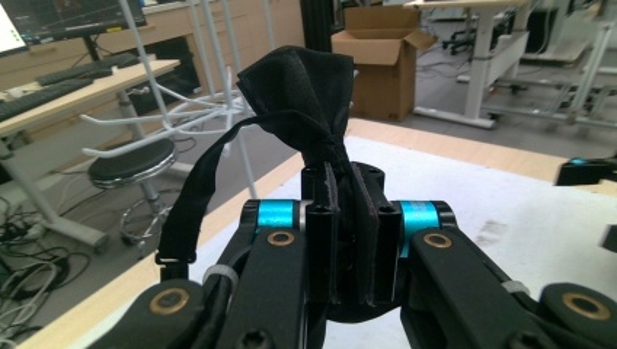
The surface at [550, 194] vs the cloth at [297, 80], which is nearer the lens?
the cloth at [297, 80]
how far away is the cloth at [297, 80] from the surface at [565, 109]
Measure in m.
2.306 metres
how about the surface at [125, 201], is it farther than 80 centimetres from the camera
yep
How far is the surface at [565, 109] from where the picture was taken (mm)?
1829 millimetres
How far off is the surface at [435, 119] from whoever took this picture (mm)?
2108 millimetres
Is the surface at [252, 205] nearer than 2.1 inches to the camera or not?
nope
